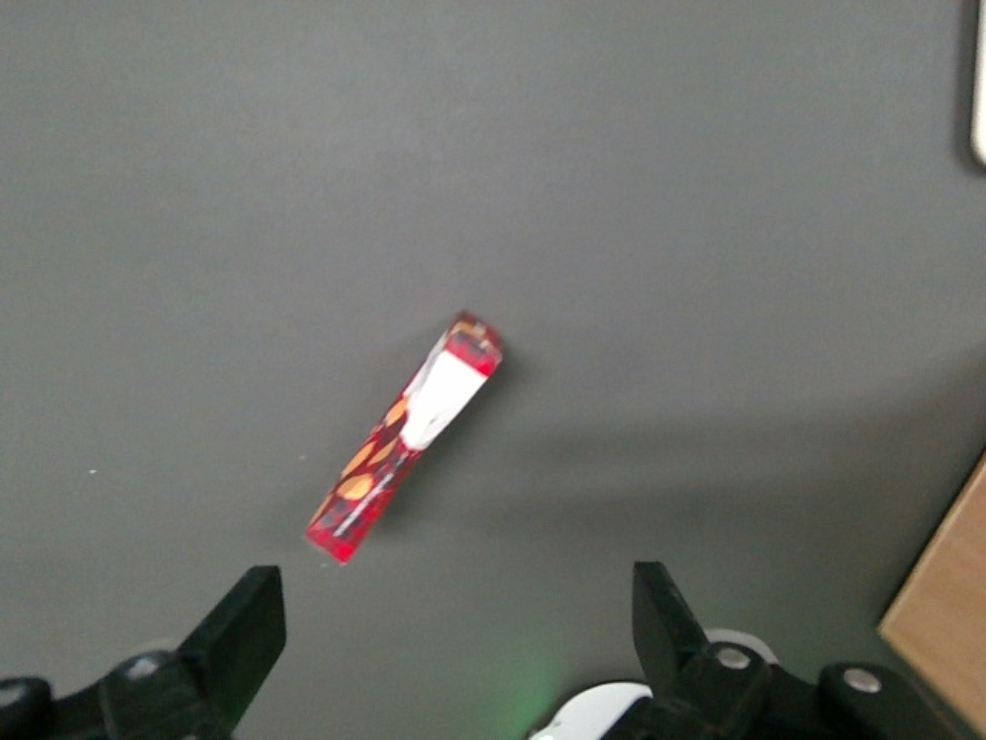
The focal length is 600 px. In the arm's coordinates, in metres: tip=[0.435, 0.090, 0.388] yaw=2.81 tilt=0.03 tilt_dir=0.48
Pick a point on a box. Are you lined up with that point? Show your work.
Box: pixel (409, 435)
Spot straight below the gripper: (486, 376)
Error right in the image ≈ -0.057 m
Error up in the image ≈ -0.042 m
Image right, in the arm's axes = (cos(yaw), sin(yaw)) = (cos(2.81), sin(2.81)) = (-0.946, 0.326)
Image up, in the arm's axes = (-sin(yaw), cos(yaw)) = (-0.326, -0.946)
Move = error right · image right + error up · image up = -0.057 · (-0.946, 0.326) + (-0.042) · (-0.326, -0.946) = (0.068, 0.021) m
New position = tip + move = (0.435, 0.090) + (0.068, 0.021) = (0.503, 0.111) m
Distance to move = √(0.068² + 0.021²) = 0.071 m
Lined up (within 0.02 m)? 0.071 ≥ 0.02, so no
